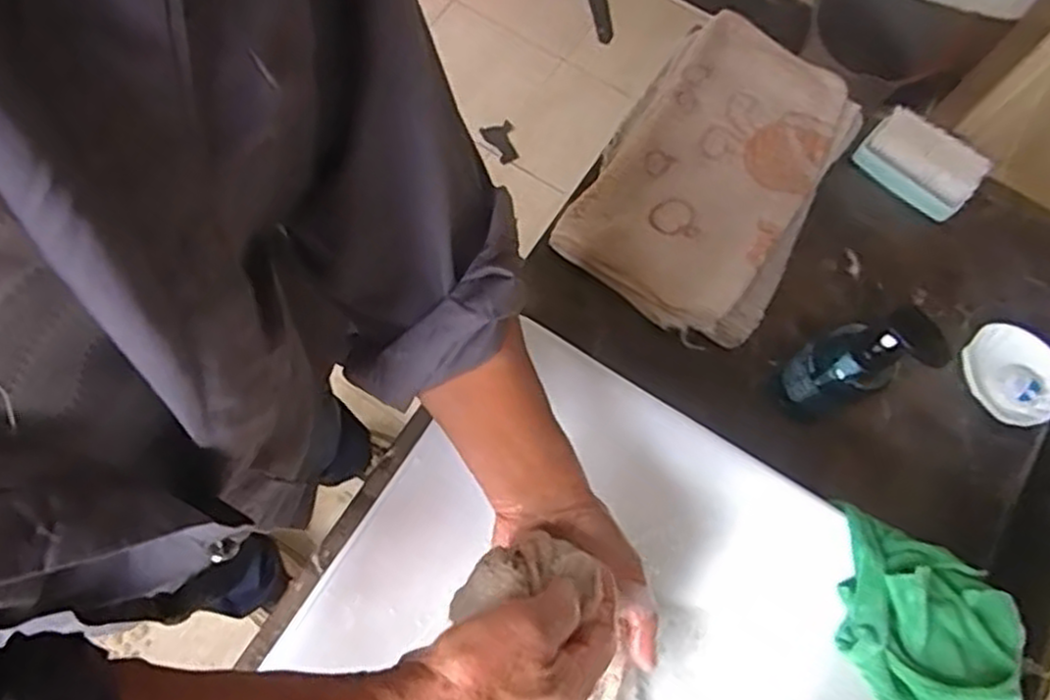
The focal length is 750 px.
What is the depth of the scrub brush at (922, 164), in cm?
88.1
